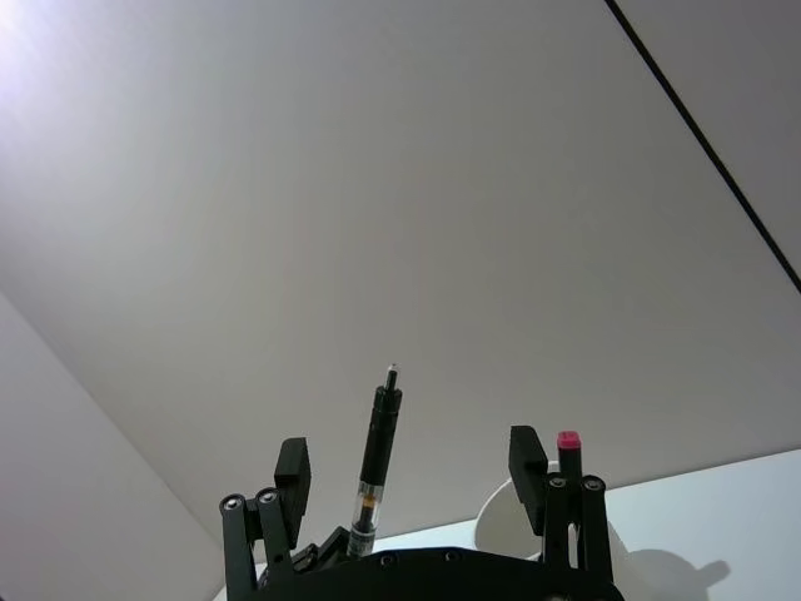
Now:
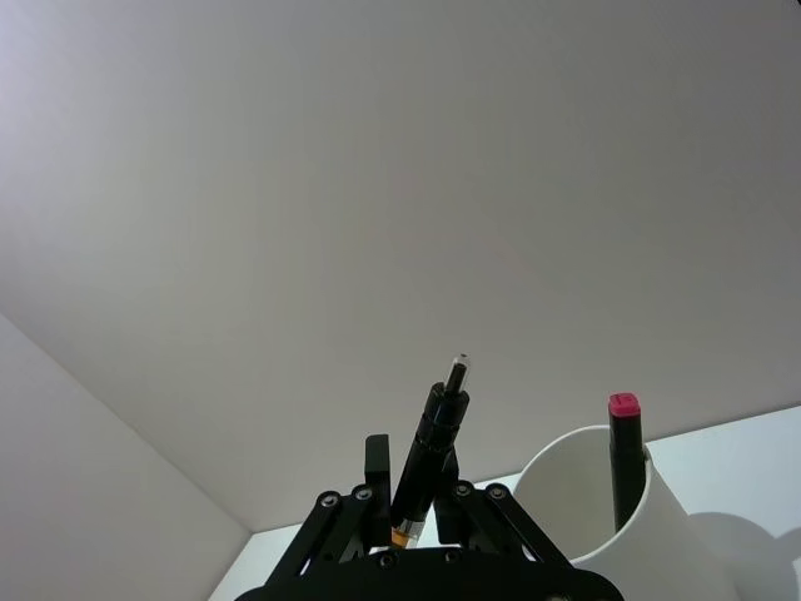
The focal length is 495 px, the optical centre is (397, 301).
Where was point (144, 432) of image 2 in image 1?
[150, 454]
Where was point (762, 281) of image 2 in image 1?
[694, 354]
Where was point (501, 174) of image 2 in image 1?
[490, 252]
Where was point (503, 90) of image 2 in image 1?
[495, 189]
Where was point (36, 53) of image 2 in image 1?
[125, 122]
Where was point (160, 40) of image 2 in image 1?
[228, 123]
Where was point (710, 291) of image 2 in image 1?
[654, 359]
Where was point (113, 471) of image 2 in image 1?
[118, 487]
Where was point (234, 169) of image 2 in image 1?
[273, 227]
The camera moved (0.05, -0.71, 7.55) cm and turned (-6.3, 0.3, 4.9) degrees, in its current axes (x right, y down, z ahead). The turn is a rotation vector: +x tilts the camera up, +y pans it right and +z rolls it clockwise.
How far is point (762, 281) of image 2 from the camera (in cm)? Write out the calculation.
Same point in image 1: (694, 354)
Lens distortion: small
Without the rotation = (694, 354) rotated by (6.3, -0.3, -4.9) degrees = (691, 274)
Disparity in x = 691 - 762 = -71 px
Pixels from centre = 691 - 397 = 294 px
Depth = (focal length * move right - pixels from centre * move ahead) / disparity = (495 * 0.05 - 294 * 7.55) / (-71) = (24.75 - 2219.7) / (-71) = -2194.95 / (-71) = 30.9 cm
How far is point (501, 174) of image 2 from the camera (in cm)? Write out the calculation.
Same point in image 1: (490, 252)
Lens distortion: small
Without the rotation = (490, 252) rotated by (6.3, -0.3, -4.9) degrees = (482, 188)
Disparity in x = 482 - 501 = -19 px
Pixels from centre = 482 - 397 = 85 px
Depth = (focal length * move right - pixels from centre * move ahead) / disparity = (495 * 0.05 - 85 * 7.55) / (-19) = (24.75 - 641.75) / (-19) = -617 / (-19) = 32.5 cm
